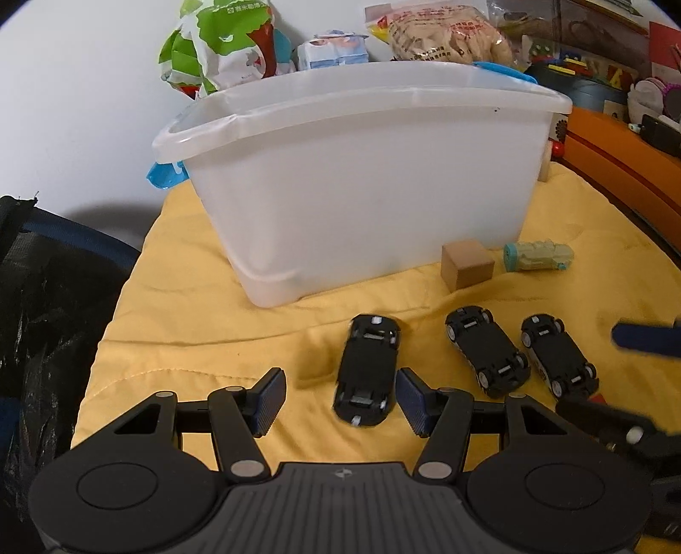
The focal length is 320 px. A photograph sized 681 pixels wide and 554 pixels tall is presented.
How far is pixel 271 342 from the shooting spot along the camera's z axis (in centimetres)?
19.9

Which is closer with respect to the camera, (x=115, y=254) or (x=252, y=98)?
(x=252, y=98)

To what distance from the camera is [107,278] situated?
1.749 ft

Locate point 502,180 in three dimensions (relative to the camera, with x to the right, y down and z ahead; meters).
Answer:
(0.115, -0.086, 0.192)

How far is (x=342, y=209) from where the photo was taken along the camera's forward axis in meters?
0.18

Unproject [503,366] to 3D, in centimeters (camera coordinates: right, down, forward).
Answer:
(9.1, 3.6, 15.8)

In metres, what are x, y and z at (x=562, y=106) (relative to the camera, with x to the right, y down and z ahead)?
(0.146, -0.128, 0.140)

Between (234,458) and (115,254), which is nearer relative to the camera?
(234,458)

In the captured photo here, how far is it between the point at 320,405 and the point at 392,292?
0.318 ft

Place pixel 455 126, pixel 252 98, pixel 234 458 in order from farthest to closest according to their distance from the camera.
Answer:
pixel 252 98, pixel 455 126, pixel 234 458

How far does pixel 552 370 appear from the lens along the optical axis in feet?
0.48

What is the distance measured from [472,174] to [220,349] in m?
0.20

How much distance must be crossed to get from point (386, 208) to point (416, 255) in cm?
5.2

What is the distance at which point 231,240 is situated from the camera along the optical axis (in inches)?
7.23

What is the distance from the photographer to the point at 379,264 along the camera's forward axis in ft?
0.74

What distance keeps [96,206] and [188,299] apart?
69.9cm

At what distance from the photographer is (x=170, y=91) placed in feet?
1.64

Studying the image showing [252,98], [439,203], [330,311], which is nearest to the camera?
[439,203]

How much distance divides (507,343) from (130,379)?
0.25 meters

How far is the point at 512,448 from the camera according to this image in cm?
6.1

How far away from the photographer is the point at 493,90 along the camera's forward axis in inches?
5.30

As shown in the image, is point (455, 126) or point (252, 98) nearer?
point (455, 126)

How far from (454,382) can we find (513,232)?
0.490 ft
